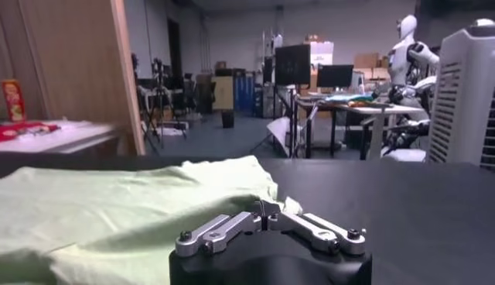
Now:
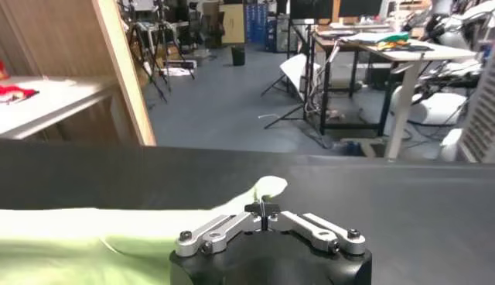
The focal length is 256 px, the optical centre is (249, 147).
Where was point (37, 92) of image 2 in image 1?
[59, 128]
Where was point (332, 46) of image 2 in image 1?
[311, 106]
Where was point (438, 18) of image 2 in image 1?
[396, 87]
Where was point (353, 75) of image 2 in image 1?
[333, 136]
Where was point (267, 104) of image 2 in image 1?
hidden
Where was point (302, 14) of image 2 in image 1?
[285, 81]
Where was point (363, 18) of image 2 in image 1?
[337, 88]
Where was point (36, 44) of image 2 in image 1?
[57, 94]
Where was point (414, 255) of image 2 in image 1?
[366, 198]
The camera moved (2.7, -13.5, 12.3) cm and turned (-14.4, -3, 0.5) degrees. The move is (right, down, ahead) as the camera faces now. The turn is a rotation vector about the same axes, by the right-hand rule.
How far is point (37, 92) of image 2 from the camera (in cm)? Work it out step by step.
Match in image 1: (59, 128)
Lens distortion: small
With the camera's turn undone = (59, 128) rotated by (14.4, 3, -0.5) degrees = (70, 64)
Disparity in x = 70 − 37 = 33 px
Pixels from centre = 70 − 249 = -179 px
Depth = (focal length × move right − pixels from centre × move ahead) / disparity = (256 × 2.7 − (-179) × 12.3) / 33 = (691.2 − (-2201.7)) / 33 = 2892.9 / 33 = 87.7 cm
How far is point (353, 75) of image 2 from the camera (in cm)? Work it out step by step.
Match in image 1: (333, 136)
Lens distortion: small
With the camera's turn undone = (333, 136) rotated by (14.4, 3, -0.5) degrees = (352, 68)
Disparity in y = 68 − 75 = -7 px, too small to triangulate
Estimated depth ≈ 302.2 cm
